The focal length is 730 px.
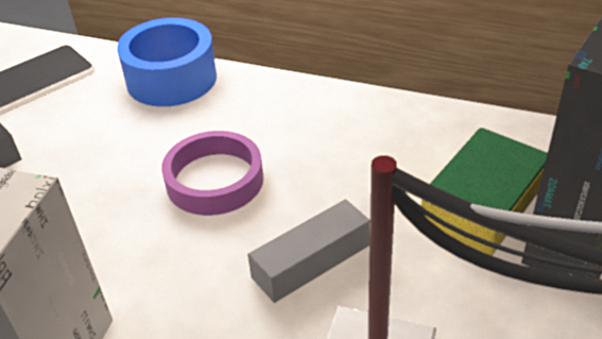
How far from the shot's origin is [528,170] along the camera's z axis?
629mm

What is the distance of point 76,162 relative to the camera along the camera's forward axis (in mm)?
730

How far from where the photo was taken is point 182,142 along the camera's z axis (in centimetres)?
70.6

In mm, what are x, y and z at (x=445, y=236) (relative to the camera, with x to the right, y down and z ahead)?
(87, 40, 433)

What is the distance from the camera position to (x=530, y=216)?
1.323ft

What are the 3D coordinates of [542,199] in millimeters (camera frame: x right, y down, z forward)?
(183, 23, 548)

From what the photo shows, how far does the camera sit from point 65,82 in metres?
0.824

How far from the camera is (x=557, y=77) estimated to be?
2.927 feet

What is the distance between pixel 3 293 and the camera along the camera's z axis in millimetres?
438

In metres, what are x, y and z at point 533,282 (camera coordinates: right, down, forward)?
(0.139, 0.067, 0.430)

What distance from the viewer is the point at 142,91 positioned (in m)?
0.784

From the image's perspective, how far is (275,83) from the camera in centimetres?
81.3
